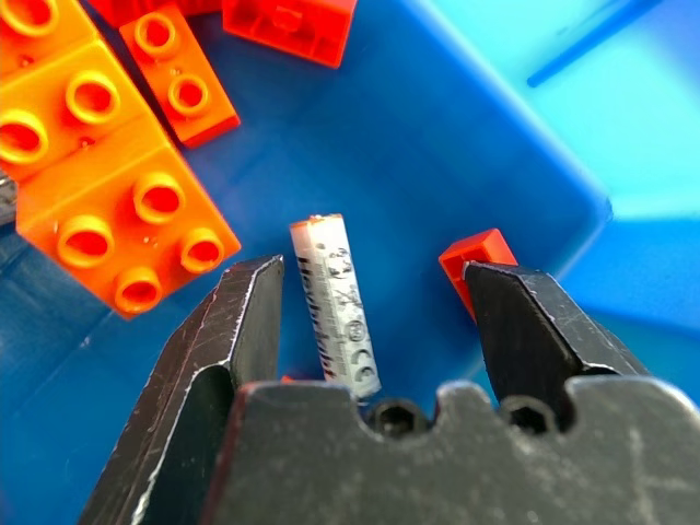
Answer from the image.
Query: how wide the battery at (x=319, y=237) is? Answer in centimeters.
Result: 1.5 centimeters
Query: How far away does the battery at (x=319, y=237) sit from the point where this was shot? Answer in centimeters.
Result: 11.8 centimeters, roughly.
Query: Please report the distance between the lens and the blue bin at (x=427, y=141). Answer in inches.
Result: 5.0 inches.
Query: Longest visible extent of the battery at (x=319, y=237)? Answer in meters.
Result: 0.052 meters or so.
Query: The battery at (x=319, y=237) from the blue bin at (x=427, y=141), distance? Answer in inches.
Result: Approximately 1.7 inches.
